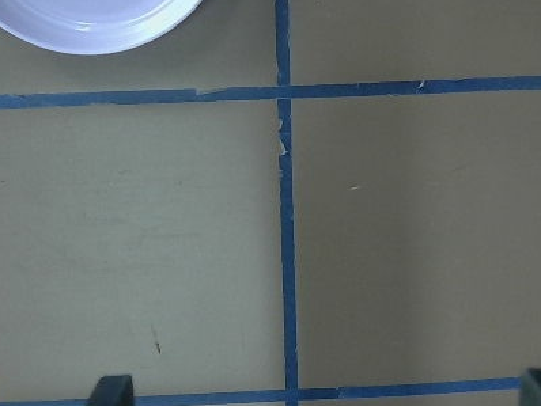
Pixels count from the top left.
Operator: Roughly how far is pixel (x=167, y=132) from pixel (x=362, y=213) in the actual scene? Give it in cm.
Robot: 16.0 cm
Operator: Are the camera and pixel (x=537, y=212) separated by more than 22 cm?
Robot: yes
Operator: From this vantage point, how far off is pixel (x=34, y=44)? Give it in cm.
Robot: 45.0 cm
